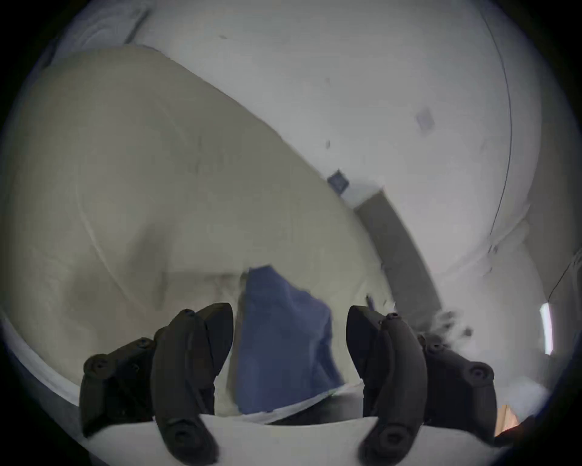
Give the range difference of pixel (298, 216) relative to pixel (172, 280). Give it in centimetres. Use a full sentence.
Seen from the camera, pixel (298, 216) lies further off than pixel (172, 280) by about 36 cm.
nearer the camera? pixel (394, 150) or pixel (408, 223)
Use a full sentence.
Of pixel (394, 150) and pixel (408, 223), the lower depth value goes to pixel (394, 150).
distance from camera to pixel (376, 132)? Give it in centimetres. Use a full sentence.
The distance between the lens and pixel (376, 132) is 100 cm.
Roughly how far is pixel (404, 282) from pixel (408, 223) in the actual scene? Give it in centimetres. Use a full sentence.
distance from pixel (404, 282) to pixel (408, 223) is roughly 125 cm
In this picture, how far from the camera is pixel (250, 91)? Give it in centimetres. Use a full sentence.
The estimated depth of pixel (250, 91) from the camera is 76 cm.
